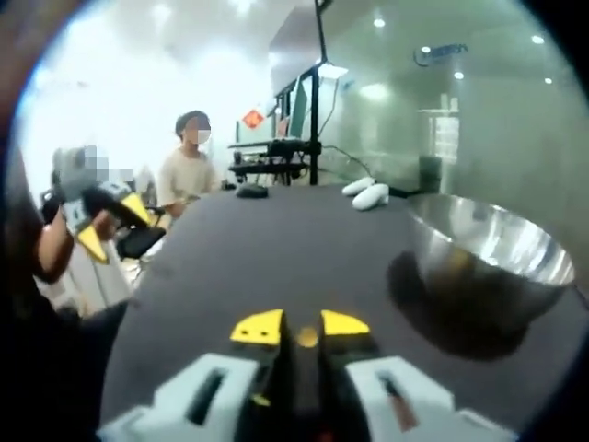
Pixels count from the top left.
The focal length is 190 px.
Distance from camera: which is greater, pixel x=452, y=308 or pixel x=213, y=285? pixel x=213, y=285
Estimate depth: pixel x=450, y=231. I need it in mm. 180
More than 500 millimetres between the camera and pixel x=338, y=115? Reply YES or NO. YES
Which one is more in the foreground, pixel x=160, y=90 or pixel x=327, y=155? pixel x=327, y=155
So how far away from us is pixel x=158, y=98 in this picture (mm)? 2469
